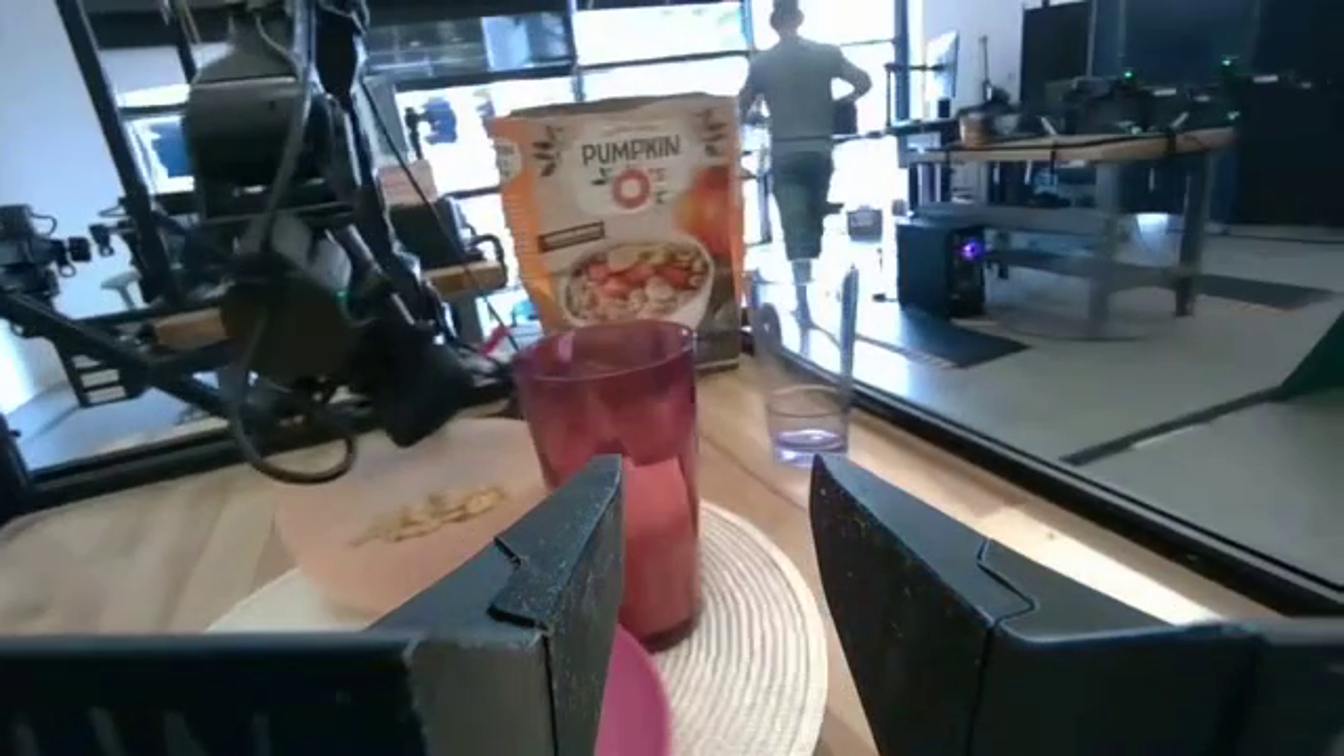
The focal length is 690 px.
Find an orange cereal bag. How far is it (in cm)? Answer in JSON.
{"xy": [618, 166], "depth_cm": 64.4}
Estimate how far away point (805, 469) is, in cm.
52.6
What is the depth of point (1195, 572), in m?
0.36
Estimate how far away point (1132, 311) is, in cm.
354.5
